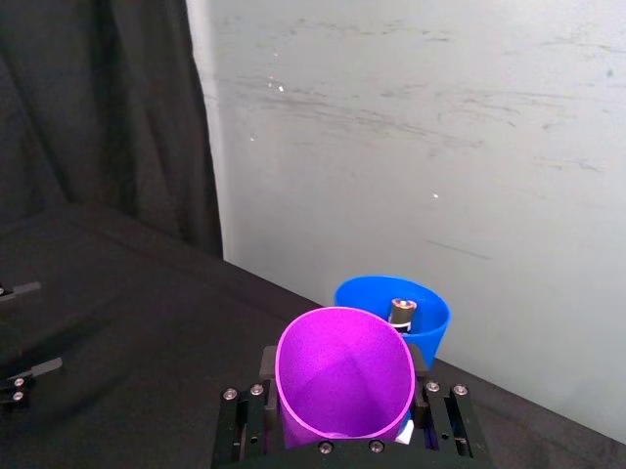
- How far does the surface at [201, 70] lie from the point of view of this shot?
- approximately 800 mm
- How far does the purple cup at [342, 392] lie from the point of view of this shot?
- approximately 172 mm
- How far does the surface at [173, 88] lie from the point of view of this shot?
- approximately 755 mm
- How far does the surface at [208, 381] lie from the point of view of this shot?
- approximately 383 mm
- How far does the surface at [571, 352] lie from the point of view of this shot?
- approximately 627 mm
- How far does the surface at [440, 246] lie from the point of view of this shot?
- approximately 679 mm
